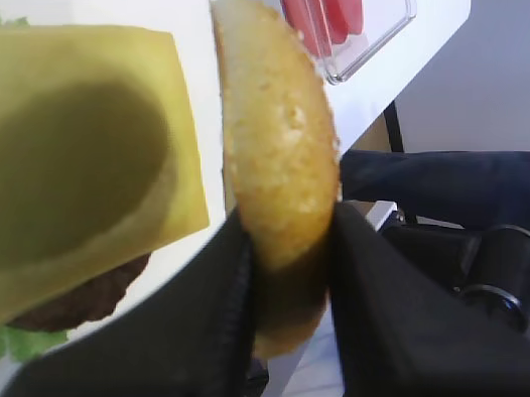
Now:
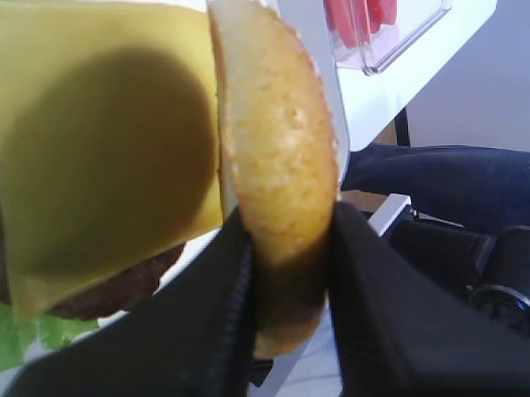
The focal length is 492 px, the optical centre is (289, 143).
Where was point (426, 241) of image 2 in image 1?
[413, 245]
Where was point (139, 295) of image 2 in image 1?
[103, 305]
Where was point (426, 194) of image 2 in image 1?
[419, 201]
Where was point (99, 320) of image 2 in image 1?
[67, 331]
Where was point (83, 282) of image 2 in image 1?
[44, 294]
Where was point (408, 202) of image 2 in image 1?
[394, 208]
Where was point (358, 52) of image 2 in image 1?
[321, 63]
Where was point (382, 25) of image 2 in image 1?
[348, 35]
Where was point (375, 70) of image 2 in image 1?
[339, 78]
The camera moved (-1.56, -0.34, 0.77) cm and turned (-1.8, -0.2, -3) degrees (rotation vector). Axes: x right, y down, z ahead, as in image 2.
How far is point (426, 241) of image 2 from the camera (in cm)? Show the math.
Match in image 1: (413, 245)
Lens distortion: small
With the camera's turn undone = (413, 245) rotated by (1.8, 0.2, 3) degrees = (409, 235)
Shift in x = 409 - 426 = -17 px
Pixels from centre = 409 - 289 = 120 px
Depth = (focal length × move right - pixels from centre × move ahead) / shift = (492 × (-1.56) - 120 × 0.77) / (-17) = (-767.52 - 92.4) / (-17) = -859.92 / (-17) = 50.6 cm
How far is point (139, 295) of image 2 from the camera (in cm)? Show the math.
Match in image 1: (103, 305)
Lens distortion: small
With the camera's turn undone = (103, 305) rotated by (1.8, 0.2, 3) degrees = (99, 278)
Shift in x = 99 - 139 = -40 px
Pixels from centre = 99 - 289 = -190 px
Depth = (focal length × move right - pixels from centre × move ahead) / shift = (492 × (-1.56) - (-190) × 0.77) / (-40) = (-767.52 - (-146.3)) / (-40) = -621.22 / (-40) = 15.5 cm
